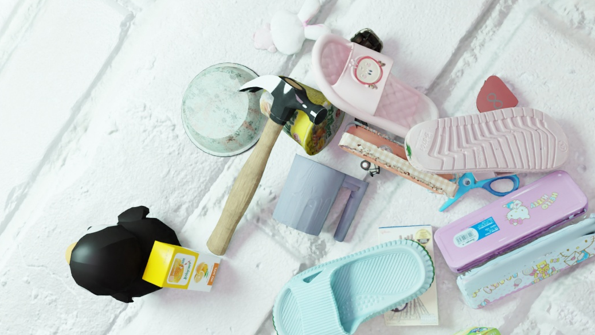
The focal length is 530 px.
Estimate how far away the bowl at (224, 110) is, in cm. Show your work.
Edge pixels: (224, 63), (224, 157)
Actual span ≈ 15.3 cm
Span in pixels = 157 − 63 = 94 px
Depth = focal length × actual span ÷ span in pixels = 530 × 15.3 ÷ 94 = 86.3 cm
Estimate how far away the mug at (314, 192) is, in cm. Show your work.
Edge pixels: (283, 187), (355, 215)
Actual span ≈ 11.9 cm
Span in pixels = √((355 − 283)² + (215 − 187)²) = 77 px
Depth = focal length × actual span ÷ span in pixels = 530 × 11.9 ÷ 77 = 81.9 cm
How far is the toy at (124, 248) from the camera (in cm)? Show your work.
Edge pixels: (80, 286), (174, 231)
Actual span ≈ 16.6 cm
Span in pixels = √((174 − 80)² + (286 − 231)²) = 109 px
Depth = focal length × actual span ÷ span in pixels = 530 × 16.6 ÷ 109 = 80.7 cm
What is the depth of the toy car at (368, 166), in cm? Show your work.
Edge pixels: (356, 118), (372, 176)
Actual span ≈ 9.4 cm
Span in pixels = √((372 − 356)² + (176 − 118)²) = 60 px
Depth = focal length × actual span ÷ span in pixels = 530 × 9.4 ÷ 60 = 83.0 cm
